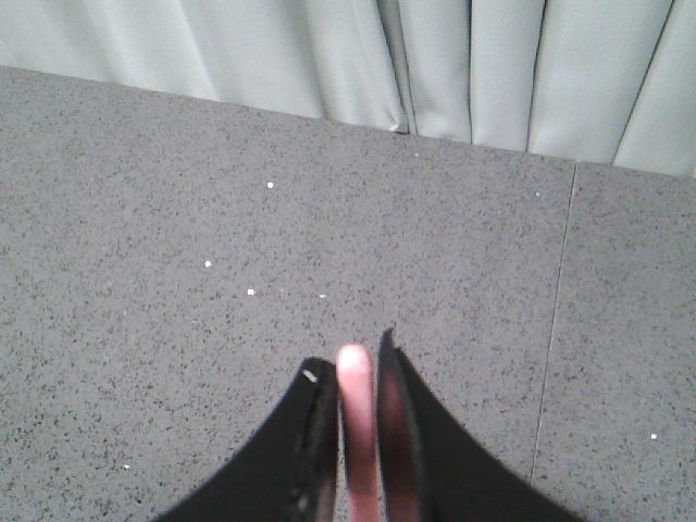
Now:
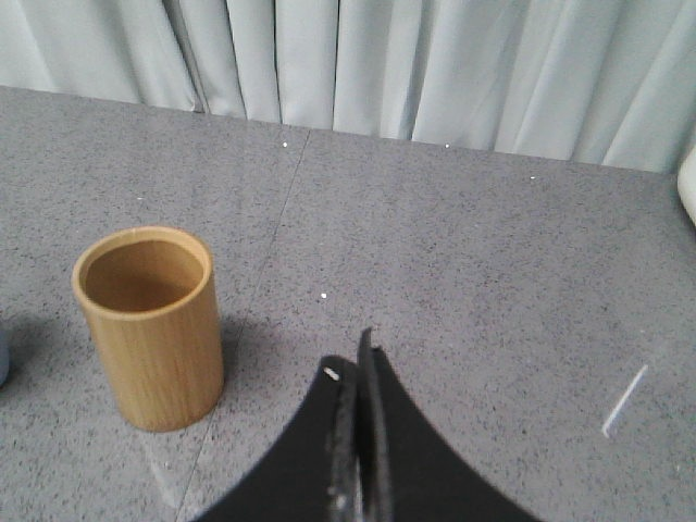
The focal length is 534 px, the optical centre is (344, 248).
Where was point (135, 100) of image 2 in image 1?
[316, 114]
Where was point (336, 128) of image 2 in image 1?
[620, 163]
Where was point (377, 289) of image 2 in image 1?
out of view
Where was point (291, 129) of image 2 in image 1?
[545, 162]
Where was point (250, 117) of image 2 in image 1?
[478, 143]
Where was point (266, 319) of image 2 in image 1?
out of view
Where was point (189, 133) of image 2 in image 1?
[390, 170]
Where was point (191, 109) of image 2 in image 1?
[393, 128]
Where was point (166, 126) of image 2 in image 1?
[358, 158]
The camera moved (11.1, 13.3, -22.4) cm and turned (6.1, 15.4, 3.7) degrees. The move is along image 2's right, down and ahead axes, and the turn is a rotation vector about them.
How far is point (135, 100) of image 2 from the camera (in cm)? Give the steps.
Match in image 1: (316, 114)
Lens distortion: small
Corrected for the turn = (316, 114) rotated by (-6.1, -15.4, -3.7) degrees = (161, 175)
Disparity in y = 175 - 100 = 75 px
Pixels from centre = 175 - 248 = -73 px
Depth = (focal length * move down - pixels from centre * move ahead) / disparity = (534 * 13.3 - (-73) * (-22.4)) / 75 = (7102.2 - 1635.2) / 75 = 5467 / 75 = 72.9 cm
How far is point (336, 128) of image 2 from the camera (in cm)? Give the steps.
Match in image 1: (620, 163)
Lens distortion: small
Corrected for the turn = (620, 163) rotated by (-6.1, -15.4, -3.7) degrees = (451, 214)
Disparity in x = 451 - 336 = 115 px
Pixels from centre = 451 - 344 = 107 px
Depth = (focal length * move right - pixels from centre * move ahead) / disparity = (534 * 11.1 - 107 * (-22.4)) / 115 = (5927.4 - (-2396.8)) / 115 = 8324.2 / 115 = 72.4 cm
